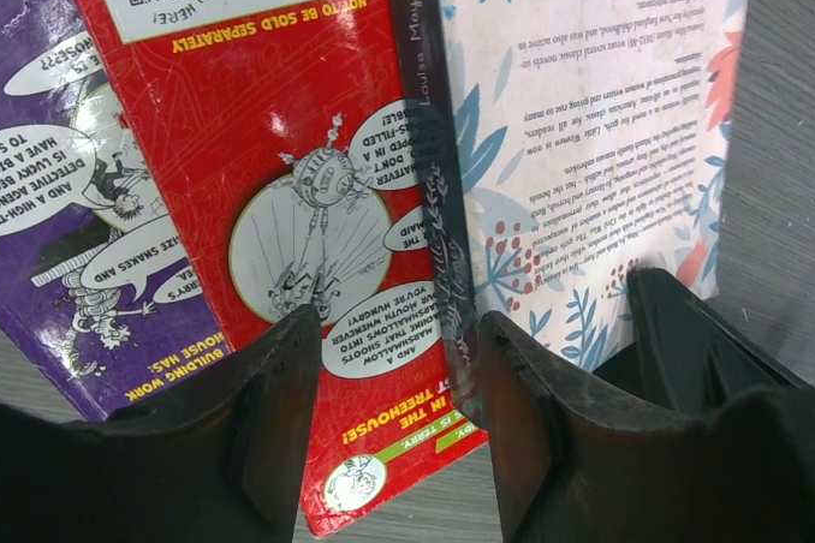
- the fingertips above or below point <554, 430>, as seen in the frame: above
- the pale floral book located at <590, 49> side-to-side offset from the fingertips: right by 5.4 cm
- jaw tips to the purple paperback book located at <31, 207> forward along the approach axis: 2.1 cm
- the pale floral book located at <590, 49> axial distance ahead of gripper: 5.3 cm
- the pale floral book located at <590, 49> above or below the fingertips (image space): above
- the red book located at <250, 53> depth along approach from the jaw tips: 3.4 cm
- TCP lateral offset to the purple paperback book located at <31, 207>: left by 10.2 cm
